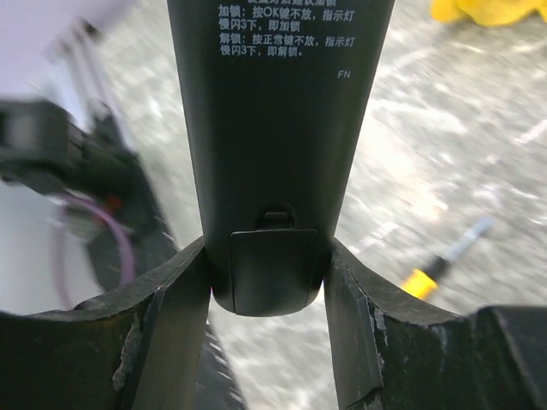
<question>Which one is farther, camera-wise: the surface at [212, 133] or the surface at [122, 156]?</question>
<answer>The surface at [122, 156].</answer>
<question>I want the one farther from the camera, the surface at [333, 190] or the surface at [431, 175].</question>
<answer>The surface at [431, 175].</answer>
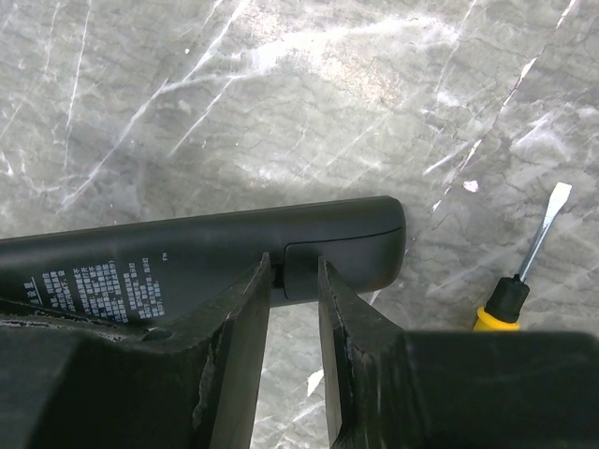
<question>Which one is farther, camera-wise: the surface at [167, 221] or the surface at [307, 108]?</question>
<answer>The surface at [307, 108].</answer>
<question>I want the one farther from the camera, the surface at [372, 28] or the surface at [260, 256].</question>
<answer>The surface at [372, 28].</answer>
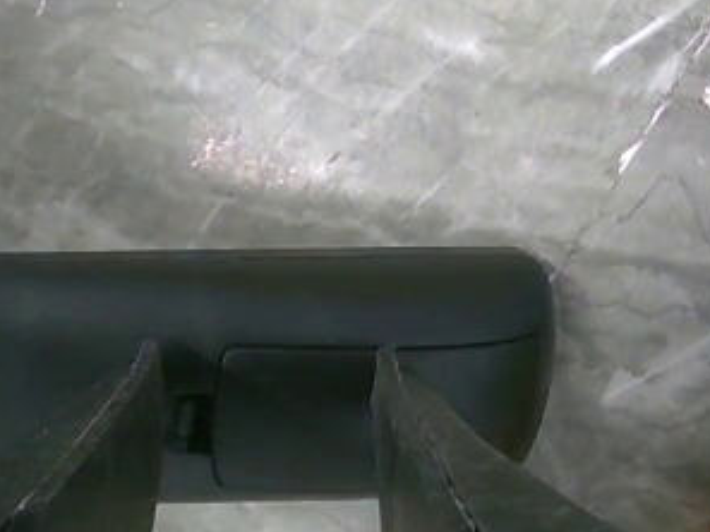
<question>Which one is farther, camera-wise: the surface at [257, 94] or the surface at [202, 461]?</question>
<answer>The surface at [257, 94].</answer>
<question>I want the one farther from the camera, the surface at [190, 446] or the surface at [137, 437].</question>
<answer>The surface at [190, 446].</answer>
